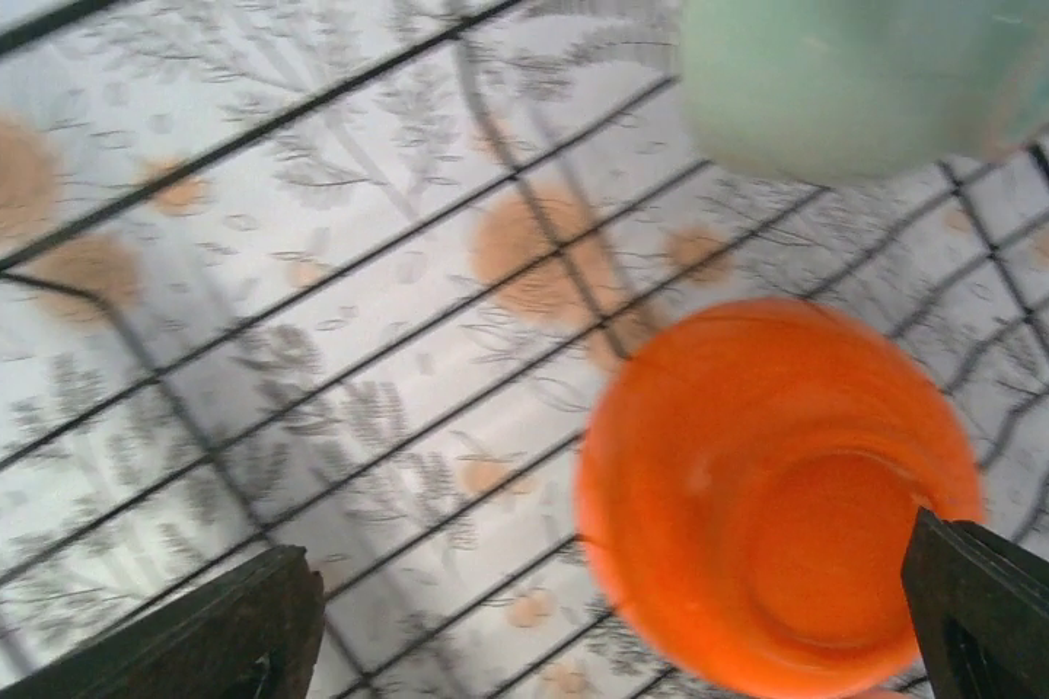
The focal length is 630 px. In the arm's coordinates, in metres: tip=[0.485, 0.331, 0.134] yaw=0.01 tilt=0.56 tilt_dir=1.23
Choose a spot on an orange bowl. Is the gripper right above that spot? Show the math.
Orange bowl: at (774, 488)
Spot straight below the gripper: (542, 483)
Error right in the image ~ 0.046 m
Error up in the image ~ 0.007 m
Image right, in the arm's axes = (cos(yaw), sin(yaw)) = (cos(0.01), sin(0.01)) = (1.000, 0.010)
Image up, in the arm's axes = (-sin(yaw), cos(yaw)) = (-0.010, 1.000)
Move = error right * image right + error up * image up = 0.046 * (1.000, 0.010) + 0.007 * (-0.010, 1.000) = (0.046, 0.007) m
Goal = tip + move = (0.485, 0.331) + (0.046, 0.007) = (0.531, 0.338) m
Distance to move = sqrt(0.046**2 + 0.007**2) = 0.047 m
Lined up (within 0.02 m)? 0.047 >= 0.02, so no
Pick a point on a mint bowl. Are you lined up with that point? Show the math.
Mint bowl: at (867, 80)
Spot straight below the gripper: (542, 483)
Error right in the image ~ 0.063 m
Error up in the image ~ 0.097 m
Image right, in the arm's axes = (cos(yaw), sin(yaw)) = (cos(0.01), sin(0.01)) = (1.000, 0.010)
Image up, in the arm's axes = (-sin(yaw), cos(yaw)) = (-0.010, 1.000)
Move = error right * image right + error up * image up = 0.063 * (1.000, 0.010) + 0.097 * (-0.010, 1.000) = (0.062, 0.098) m
Goal = tip + move = (0.485, 0.331) + (0.062, 0.098) = (0.547, 0.429) m
Distance to move = sqrt(0.062**2 + 0.098**2) = 0.116 m
Lined up (within 0.02 m)? 0.116 >= 0.02, so no
